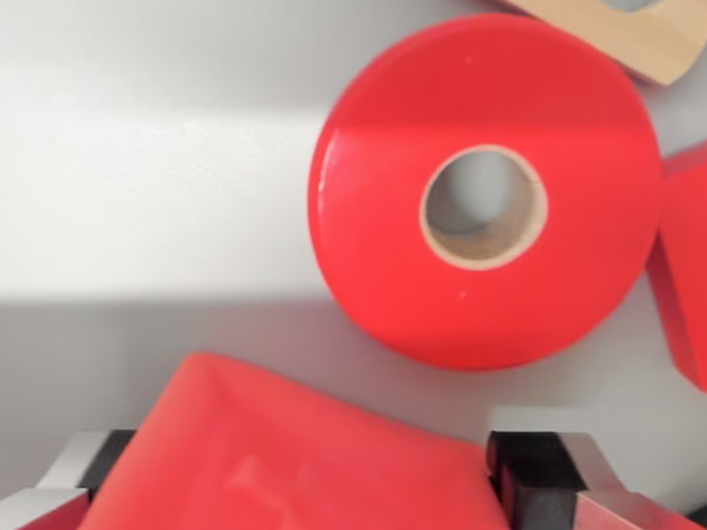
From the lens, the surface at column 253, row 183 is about 10.0 cm away.
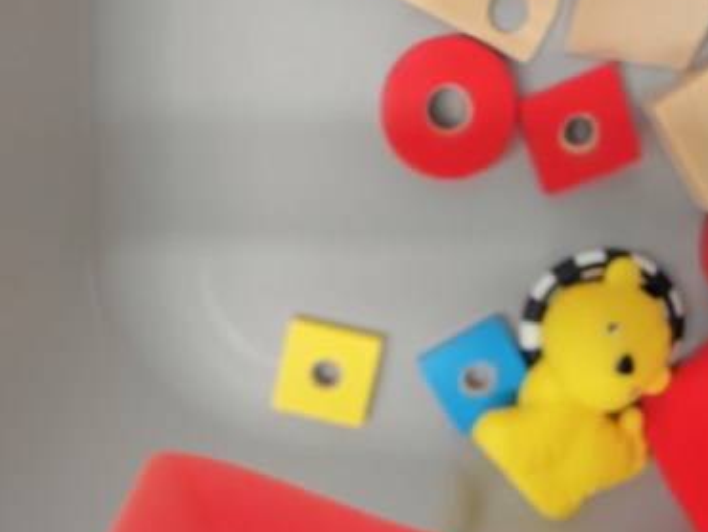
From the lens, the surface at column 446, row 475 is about 37.1 cm away.
